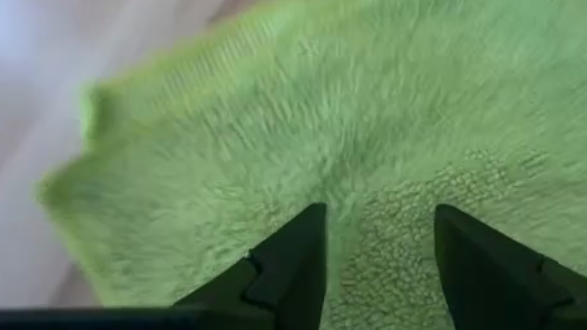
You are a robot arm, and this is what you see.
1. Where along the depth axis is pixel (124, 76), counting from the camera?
Approx. 14.4 centimetres.
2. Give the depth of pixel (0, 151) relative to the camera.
Approx. 14.5 centimetres.
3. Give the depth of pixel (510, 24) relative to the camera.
Approx. 12.5 centimetres.
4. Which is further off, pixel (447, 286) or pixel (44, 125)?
Pixel (44, 125).
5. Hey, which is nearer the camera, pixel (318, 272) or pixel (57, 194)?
Pixel (318, 272).
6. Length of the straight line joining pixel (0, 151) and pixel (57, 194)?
Approx. 2.5 centimetres.
